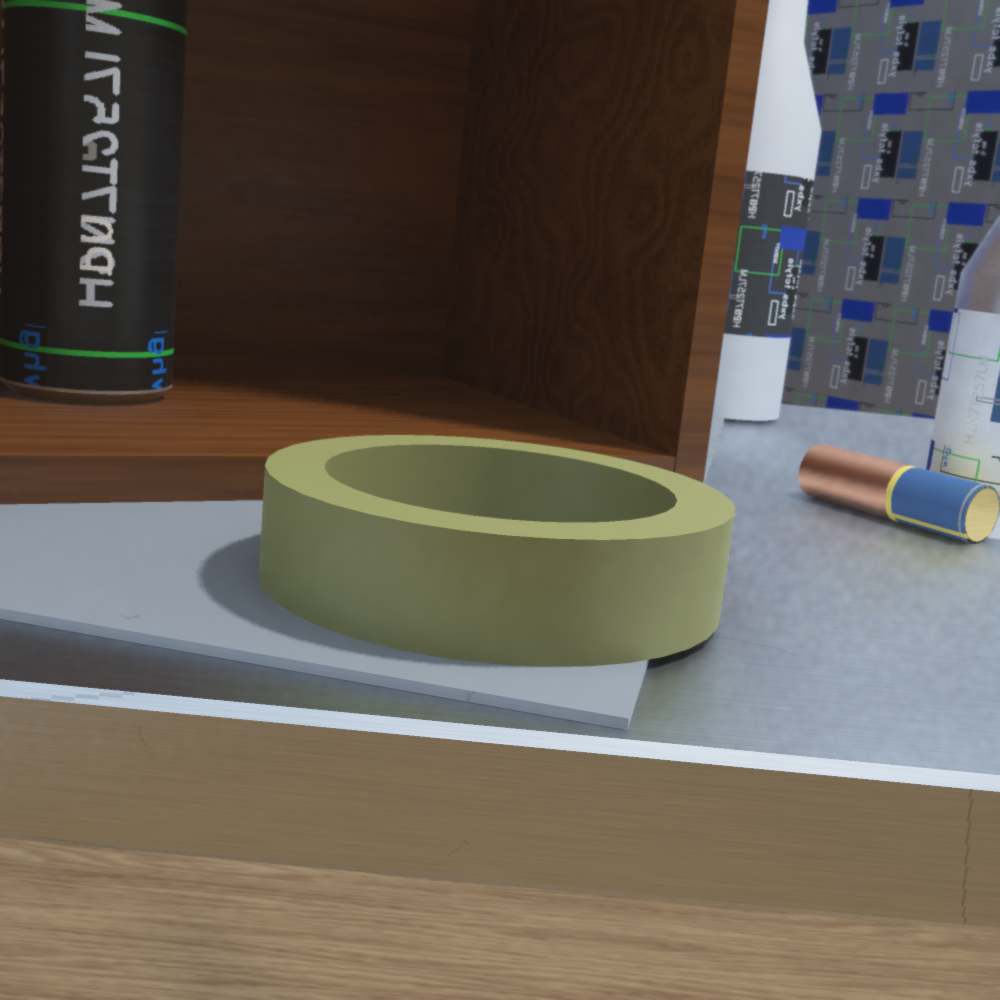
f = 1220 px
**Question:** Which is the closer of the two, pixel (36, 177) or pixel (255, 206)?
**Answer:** Pixel (36, 177)

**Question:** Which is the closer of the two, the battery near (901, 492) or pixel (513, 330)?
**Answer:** The battery near (901, 492)

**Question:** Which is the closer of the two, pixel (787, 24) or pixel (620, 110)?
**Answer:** Pixel (620, 110)

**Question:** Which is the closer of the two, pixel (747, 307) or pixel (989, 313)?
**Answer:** Pixel (989, 313)

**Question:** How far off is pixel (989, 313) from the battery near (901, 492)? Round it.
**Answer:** Approximately 0.06 m

